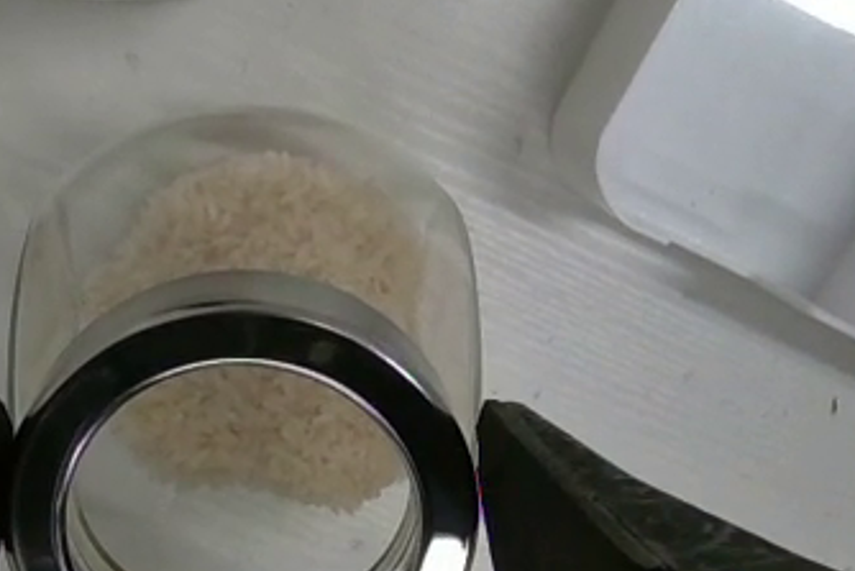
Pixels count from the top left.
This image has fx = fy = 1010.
[INFO] the white divided tray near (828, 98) distance from fingertips: 16 centimetres
